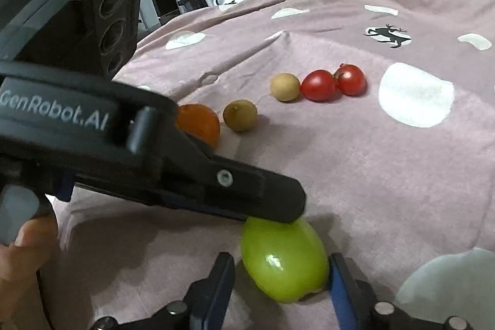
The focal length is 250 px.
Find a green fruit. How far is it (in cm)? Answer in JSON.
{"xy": [285, 258], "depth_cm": 10.1}
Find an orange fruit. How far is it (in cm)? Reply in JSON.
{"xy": [195, 120], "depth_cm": 16.4}
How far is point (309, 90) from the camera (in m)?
0.199
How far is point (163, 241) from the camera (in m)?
0.143
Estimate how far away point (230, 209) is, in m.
0.088
